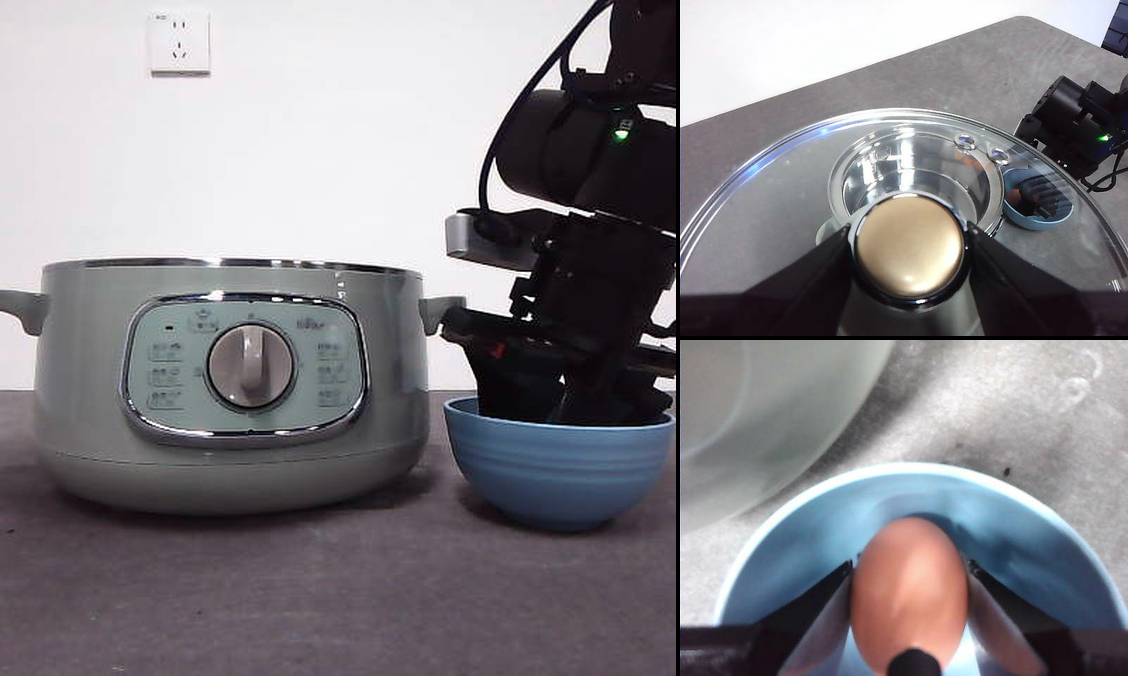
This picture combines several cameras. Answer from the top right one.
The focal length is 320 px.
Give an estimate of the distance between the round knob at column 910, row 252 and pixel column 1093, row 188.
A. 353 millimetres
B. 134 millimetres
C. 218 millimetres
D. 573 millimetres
D
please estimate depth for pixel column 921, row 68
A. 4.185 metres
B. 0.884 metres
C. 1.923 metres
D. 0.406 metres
B
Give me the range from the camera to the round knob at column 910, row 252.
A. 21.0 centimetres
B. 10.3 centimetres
B
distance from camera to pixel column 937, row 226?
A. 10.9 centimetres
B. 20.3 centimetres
A
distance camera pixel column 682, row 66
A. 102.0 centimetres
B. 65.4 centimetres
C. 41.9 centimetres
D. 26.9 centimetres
B
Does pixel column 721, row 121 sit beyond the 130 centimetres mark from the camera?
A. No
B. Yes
A
